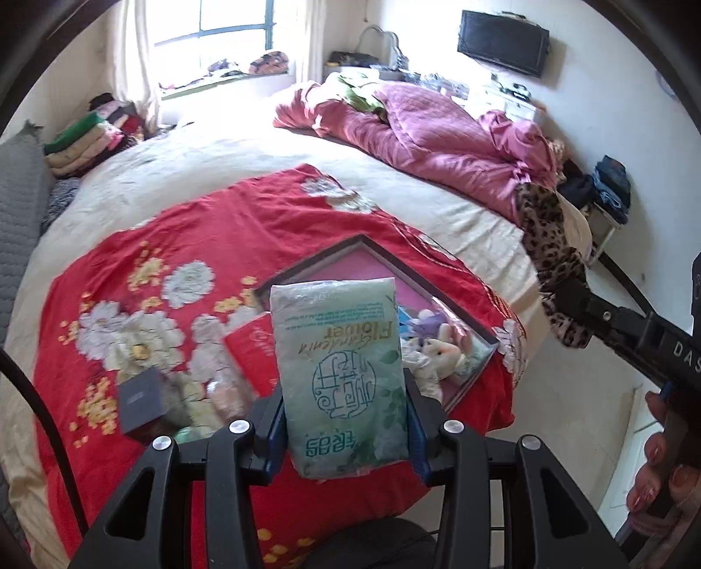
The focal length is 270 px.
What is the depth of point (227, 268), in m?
0.45
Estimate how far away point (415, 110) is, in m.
0.79
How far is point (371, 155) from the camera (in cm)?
81.2
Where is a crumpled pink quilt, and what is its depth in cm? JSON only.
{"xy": [430, 135], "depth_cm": 70.1}
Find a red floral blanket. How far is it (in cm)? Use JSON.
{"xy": [210, 236], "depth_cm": 50.1}
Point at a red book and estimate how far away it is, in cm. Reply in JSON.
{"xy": [254, 350], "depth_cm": 26.1}
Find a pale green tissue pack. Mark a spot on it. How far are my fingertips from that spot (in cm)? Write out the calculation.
Where the fingertips would meet: pixel (347, 376), depth ≈ 13.1 cm
Pale green tissue pack: pixel (340, 372), depth ≈ 9.2 cm
Ahead = object depth - fingertip depth = 9.2 - 13.1 = -3.9 cm
Right of the fingertips ≈ -0.2 cm
Down from the fingertips ≈ -1.1 cm
Distance = sqrt(ahead^2 + right^2 + down^2) = sqrt((-3.9)^2 + (-0.2)^2 + (-1.1)^2) = 4.1 cm
